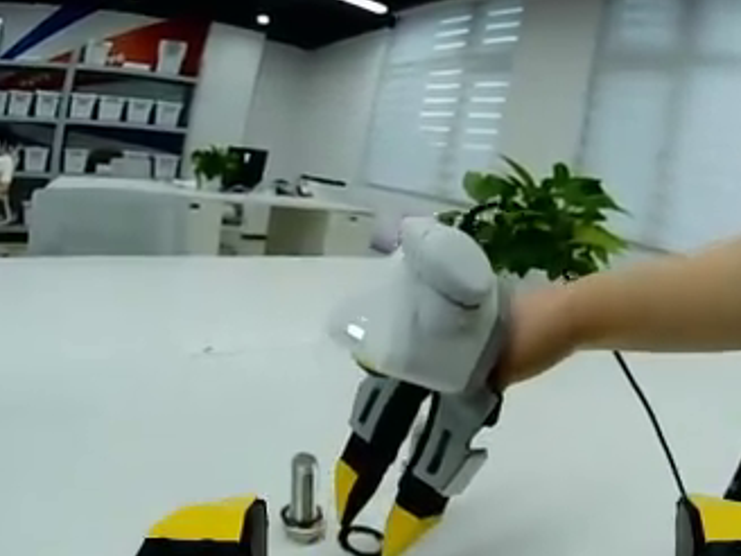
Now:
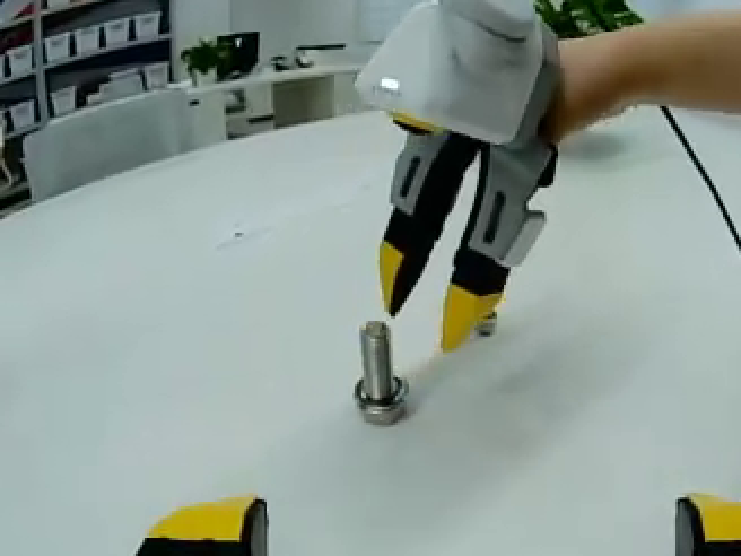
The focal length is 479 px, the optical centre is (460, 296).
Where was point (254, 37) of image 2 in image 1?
[262, 155]
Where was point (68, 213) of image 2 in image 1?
[58, 274]
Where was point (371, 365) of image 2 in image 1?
[298, 491]
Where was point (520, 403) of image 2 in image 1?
[431, 547]
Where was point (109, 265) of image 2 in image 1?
[88, 343]
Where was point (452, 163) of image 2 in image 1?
moved
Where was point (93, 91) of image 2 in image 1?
[104, 162]
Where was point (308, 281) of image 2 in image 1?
[263, 408]
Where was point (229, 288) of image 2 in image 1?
[192, 396]
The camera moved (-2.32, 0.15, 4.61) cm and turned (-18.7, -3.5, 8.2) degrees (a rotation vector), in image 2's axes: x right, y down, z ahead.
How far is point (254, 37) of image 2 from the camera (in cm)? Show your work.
In image 1: (262, 155)
Lens distortion: too large to triangulate
Depth by eye ≈ 313.8 cm
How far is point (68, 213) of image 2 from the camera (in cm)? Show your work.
In image 1: (58, 274)
Lens distortion: too large to triangulate
Depth by eye ≈ 64.9 cm
